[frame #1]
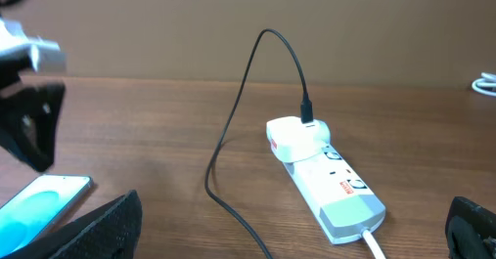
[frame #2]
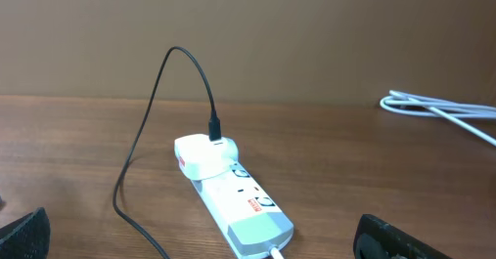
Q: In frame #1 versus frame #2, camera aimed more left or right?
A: left
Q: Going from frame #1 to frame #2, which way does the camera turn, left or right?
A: right
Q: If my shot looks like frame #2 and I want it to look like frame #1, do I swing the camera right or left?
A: left
